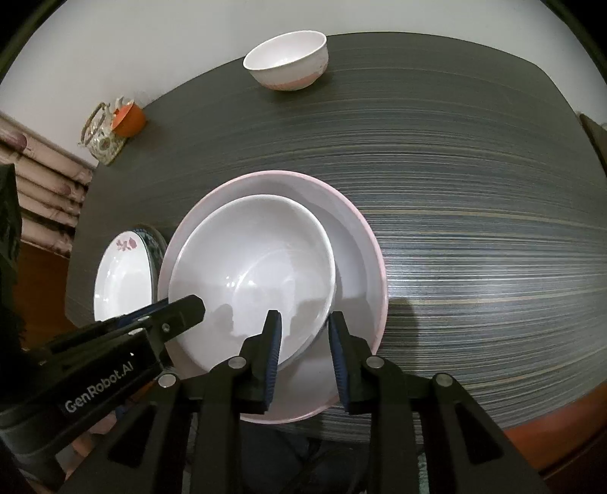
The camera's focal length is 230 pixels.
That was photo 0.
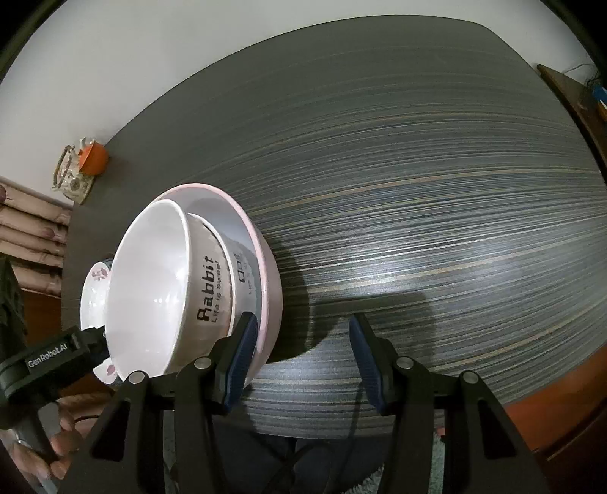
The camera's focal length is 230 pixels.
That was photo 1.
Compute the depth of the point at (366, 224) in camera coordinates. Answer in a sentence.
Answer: The point at (366, 224) lies at roughly 18 cm from the camera.
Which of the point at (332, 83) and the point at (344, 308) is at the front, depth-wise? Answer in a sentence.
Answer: Between the point at (332, 83) and the point at (344, 308), the one closer to the camera is the point at (344, 308).
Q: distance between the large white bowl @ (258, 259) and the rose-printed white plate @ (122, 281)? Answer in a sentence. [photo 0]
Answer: The estimated distance from the rose-printed white plate @ (122, 281) to the large white bowl @ (258, 259) is 24 cm.
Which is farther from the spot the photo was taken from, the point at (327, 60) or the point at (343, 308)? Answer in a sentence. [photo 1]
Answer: From the camera's viewpoint, the farther of the point at (327, 60) and the point at (343, 308) is the point at (327, 60).
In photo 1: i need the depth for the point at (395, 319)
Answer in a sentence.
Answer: The point at (395, 319) lies at roughly 16 cm from the camera.
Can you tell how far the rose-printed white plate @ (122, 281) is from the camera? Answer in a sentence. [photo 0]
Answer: The rose-printed white plate @ (122, 281) appears at a camera distance of 26 cm.
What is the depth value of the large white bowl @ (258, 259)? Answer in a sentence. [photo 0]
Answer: The large white bowl @ (258, 259) is at a depth of 17 cm.
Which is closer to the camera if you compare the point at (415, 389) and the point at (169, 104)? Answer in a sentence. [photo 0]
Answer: Of the two, the point at (415, 389) and the point at (169, 104), the one nearest the camera is the point at (415, 389).
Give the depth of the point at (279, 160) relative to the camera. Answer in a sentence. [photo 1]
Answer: In camera coordinates, the point at (279, 160) has a depth of 22 cm.
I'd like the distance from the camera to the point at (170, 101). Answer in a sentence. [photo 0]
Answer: From where the picture was taken, the point at (170, 101) is about 39 cm away.
